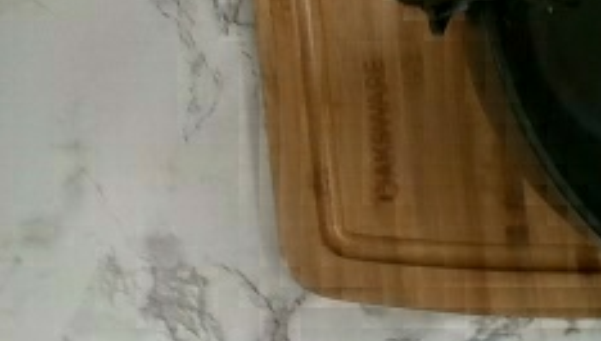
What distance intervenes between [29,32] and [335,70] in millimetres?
131

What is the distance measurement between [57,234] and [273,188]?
0.098 metres

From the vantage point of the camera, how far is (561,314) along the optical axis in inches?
10.31

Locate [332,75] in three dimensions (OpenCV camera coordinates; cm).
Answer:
(1.1, -3.3, 27.5)

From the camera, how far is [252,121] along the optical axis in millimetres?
301

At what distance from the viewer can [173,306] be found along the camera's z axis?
31.0 cm

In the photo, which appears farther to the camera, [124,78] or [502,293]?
[124,78]

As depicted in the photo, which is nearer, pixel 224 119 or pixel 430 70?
pixel 430 70

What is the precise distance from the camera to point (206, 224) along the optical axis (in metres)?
0.306

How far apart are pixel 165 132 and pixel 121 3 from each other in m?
0.054

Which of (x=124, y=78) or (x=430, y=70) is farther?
(x=124, y=78)

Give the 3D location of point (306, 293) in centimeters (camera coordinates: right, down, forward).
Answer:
(0.2, 4.6, 29.9)

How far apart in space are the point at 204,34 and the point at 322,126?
0.065m

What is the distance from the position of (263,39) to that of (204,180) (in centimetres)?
6.2

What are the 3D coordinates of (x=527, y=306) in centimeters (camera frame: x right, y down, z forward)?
(7.6, 4.5, 26.4)

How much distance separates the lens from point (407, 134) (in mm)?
270

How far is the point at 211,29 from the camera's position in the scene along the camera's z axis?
0.998 feet

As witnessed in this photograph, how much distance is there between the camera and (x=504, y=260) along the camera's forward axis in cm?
26.5

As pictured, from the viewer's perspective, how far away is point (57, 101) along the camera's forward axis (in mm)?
319

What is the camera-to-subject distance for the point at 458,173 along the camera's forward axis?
26.7 centimetres

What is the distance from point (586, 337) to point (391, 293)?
7.2cm
